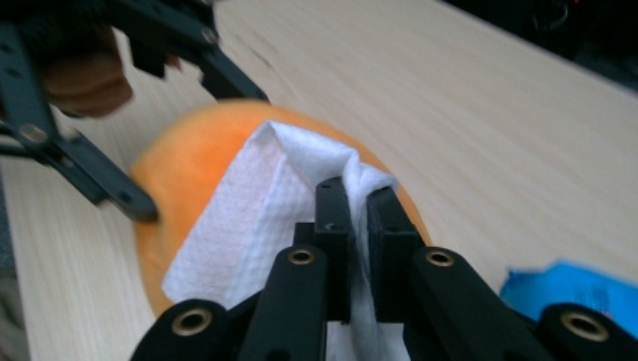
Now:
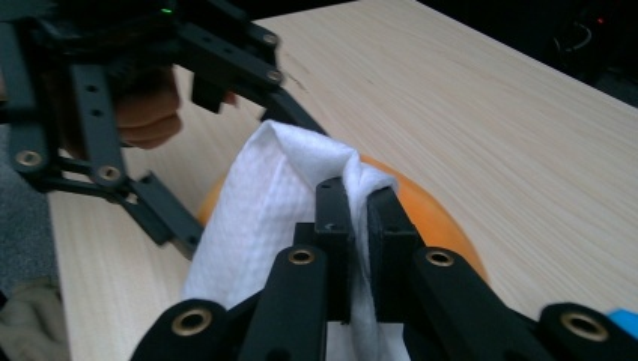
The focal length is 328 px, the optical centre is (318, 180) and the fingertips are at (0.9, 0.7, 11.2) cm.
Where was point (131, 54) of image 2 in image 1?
[51, 14]
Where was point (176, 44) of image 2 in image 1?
[101, 2]
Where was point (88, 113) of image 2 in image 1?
[4, 73]
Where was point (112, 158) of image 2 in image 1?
[35, 119]
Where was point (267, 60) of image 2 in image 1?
[204, 22]
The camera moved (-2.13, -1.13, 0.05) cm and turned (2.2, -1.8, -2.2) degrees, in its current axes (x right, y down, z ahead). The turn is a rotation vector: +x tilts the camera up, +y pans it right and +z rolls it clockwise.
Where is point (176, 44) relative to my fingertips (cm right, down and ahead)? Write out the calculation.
In image 1: (101, 2)
Lens distortion: small
With the camera's turn undone = (101, 2) rotated by (-2.2, 1.8, 2.2) degrees = (126, 14)
Parallax in x = 126 - 176 = -50 px
Pixels from centre = 126 - 318 = -192 px
Depth = (focal length × move right - pixels from centre × move ahead) / parallax = (328 × (-2.13) - (-192) × 0.05) / (-50) = (-698.64 - (-9.6)) / (-50) = -689.04 / (-50) = 13.8 cm
Right of the camera = (x - centre x) × depth / focal length = (176 - 318) × 13.8 / 328 = -6.0 cm
Down from the camera = (y - centre y) × depth / focal length = (44 - 180) × 13.8 / 328 = -5.7 cm
From the fingertips = (right, down, depth) - fingertips = (-6.0, -5.7, 13.8) - (0.9, 0.7, 11.2) = (-6.9, -6.4, 2.6) cm
Between the fingers? no
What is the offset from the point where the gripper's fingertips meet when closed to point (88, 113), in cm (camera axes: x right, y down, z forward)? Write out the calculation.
In image 1: (4, 73)
Lens distortion: small
With the camera's turn undone = (4, 73) rotated by (-2.2, 1.8, 2.2) degrees = (31, 78)
Parallax in x = 31 - 88 = -57 px
Pixels from centre = 31 - 318 = -287 px
Depth = (focal length × move right - pixels from centre × move ahead) / parallax = (328 × (-2.13) - (-287) × 0.05) / (-57) = (-698.64 - (-14.35)) / (-57) = -684.29 / (-57) = 12.0 cm
Right of the camera = (x - centre x) × depth / focal length = (88 - 318) × 12.0 / 328 = -8.4 cm
Down from the camera = (y - centre y) × depth / focal length = (113 - 180) × 12.0 / 328 = -2.5 cm
From the fingertips = (right, down, depth) - fingertips = (-8.4, -2.5, 12.0) - (0.9, 0.7, 11.2) = (-9.3, -3.2, 0.8) cm
Between the fingers? no
